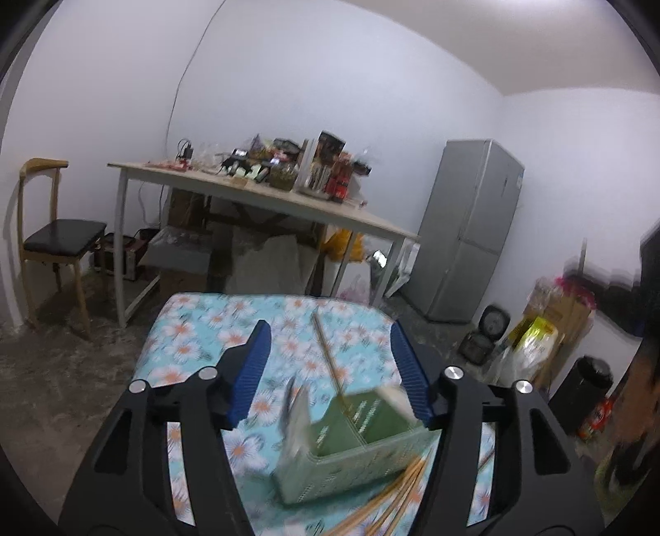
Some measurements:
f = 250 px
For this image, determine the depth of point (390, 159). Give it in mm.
Around 2128 mm.
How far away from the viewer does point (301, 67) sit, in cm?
That's 168.1 cm.
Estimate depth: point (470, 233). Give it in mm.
It's about 1811 mm away.
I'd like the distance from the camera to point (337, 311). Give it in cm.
Point (337, 311) sits about 62.5 cm away.
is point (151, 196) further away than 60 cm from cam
Yes.
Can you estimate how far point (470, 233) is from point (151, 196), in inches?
Straight line: 101.2 in.
